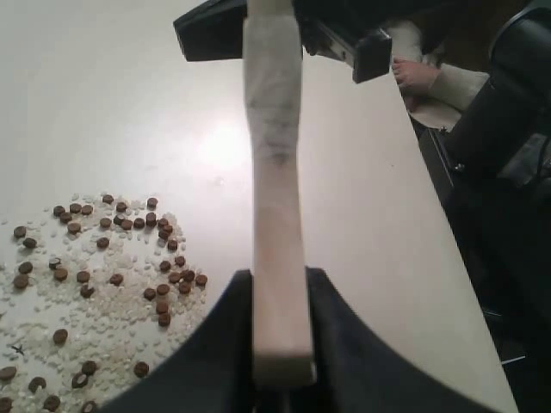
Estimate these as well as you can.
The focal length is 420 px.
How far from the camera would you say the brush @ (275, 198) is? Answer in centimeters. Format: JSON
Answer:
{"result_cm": 9.6}
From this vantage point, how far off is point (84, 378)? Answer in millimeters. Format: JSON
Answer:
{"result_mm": 222}
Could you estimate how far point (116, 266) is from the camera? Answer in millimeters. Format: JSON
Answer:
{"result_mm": 278}
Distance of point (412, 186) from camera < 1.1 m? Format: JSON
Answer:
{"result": true}
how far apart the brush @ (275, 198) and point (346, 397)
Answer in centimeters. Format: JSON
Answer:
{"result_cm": 4.6}
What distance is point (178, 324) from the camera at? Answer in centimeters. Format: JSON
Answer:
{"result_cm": 26.1}
